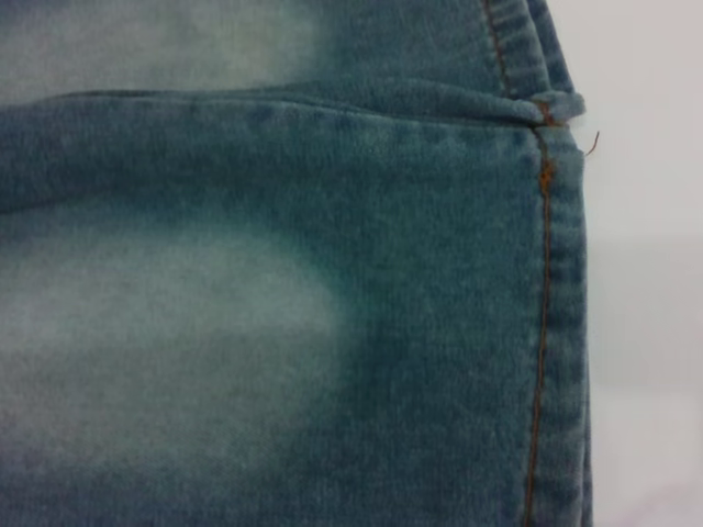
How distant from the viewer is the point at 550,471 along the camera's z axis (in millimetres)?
202

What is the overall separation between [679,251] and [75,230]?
0.717ft

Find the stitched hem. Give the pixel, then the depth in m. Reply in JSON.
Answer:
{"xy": [555, 307], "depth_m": 0.221}

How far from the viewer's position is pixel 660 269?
0.746 feet

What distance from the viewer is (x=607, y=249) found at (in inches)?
9.14

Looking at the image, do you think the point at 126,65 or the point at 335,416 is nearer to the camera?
the point at 335,416

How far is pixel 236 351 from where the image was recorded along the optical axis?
0.23 meters

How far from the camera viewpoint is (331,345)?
22.8 cm

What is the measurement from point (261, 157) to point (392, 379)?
0.294 ft

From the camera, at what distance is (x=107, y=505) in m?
0.22

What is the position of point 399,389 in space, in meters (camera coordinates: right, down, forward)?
(0.013, 0.041, 0.219)

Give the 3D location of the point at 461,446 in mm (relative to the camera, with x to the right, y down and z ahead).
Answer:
(32, 57, 209)

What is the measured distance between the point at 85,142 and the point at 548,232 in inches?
6.48

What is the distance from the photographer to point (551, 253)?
0.23 metres

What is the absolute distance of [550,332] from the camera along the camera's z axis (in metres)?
0.22

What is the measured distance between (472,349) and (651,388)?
2.23 inches
